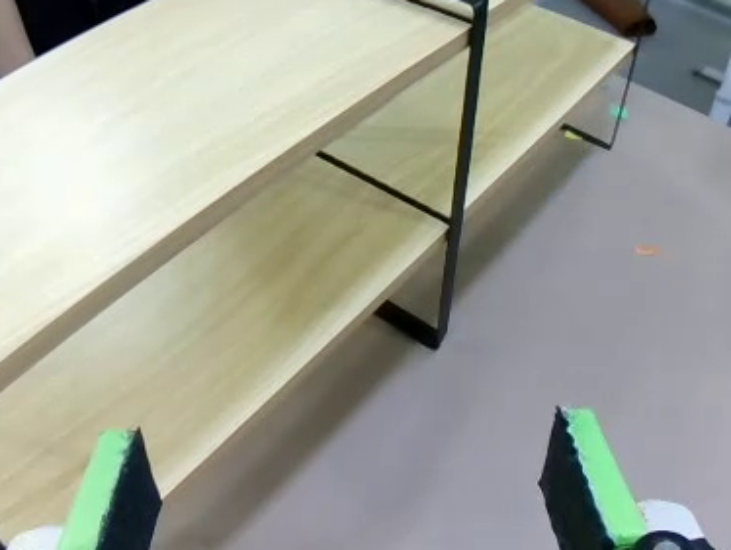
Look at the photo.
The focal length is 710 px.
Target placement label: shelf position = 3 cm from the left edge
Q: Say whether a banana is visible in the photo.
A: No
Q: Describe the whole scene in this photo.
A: A pale wooden two-level shelf unit with thin black metal supports stands on a plain greyish surface. Two gripper fingers with bright green and black tips reach in from the bottom corners. A brown object is partly visible near the top right, and a few small coloured marks dot the surface.
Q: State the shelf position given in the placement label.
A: 3 cm from the left edge
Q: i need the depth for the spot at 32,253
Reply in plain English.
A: I'd say 0.292 m.
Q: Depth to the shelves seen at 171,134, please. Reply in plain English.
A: I'd estimate 0.346 m.
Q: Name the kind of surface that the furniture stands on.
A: A plain greyish tabletop
